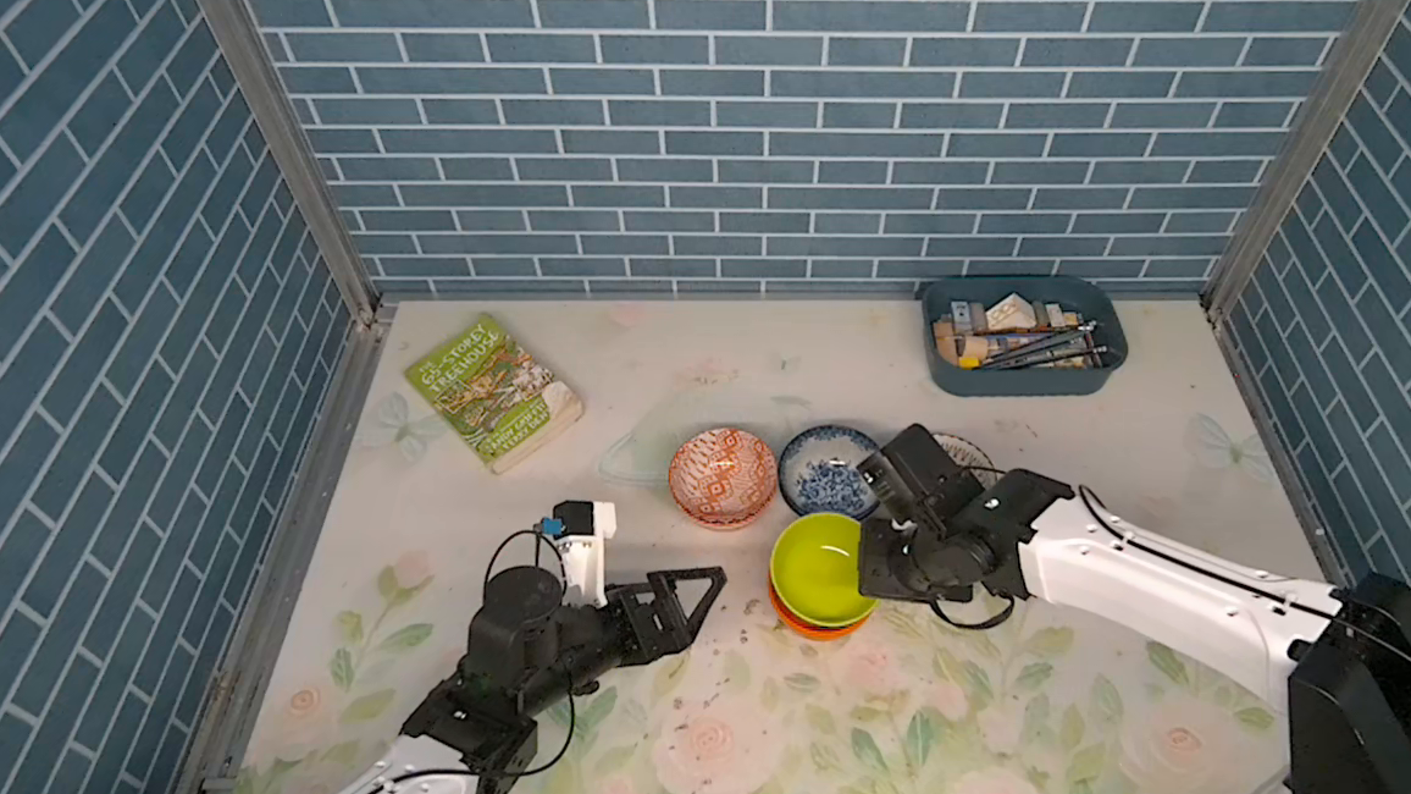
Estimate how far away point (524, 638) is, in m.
0.639
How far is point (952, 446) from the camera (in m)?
1.010
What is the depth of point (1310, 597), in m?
0.488
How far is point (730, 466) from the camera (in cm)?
101.1
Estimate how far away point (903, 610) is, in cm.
94.6
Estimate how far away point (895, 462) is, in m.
0.690
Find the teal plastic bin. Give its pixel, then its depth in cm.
(981, 336), 114.8 cm
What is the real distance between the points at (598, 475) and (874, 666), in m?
0.381
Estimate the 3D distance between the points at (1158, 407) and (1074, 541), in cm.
63.0
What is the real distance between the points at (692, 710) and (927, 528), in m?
0.328
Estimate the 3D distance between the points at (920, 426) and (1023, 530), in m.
0.125
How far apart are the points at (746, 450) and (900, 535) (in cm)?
26.4
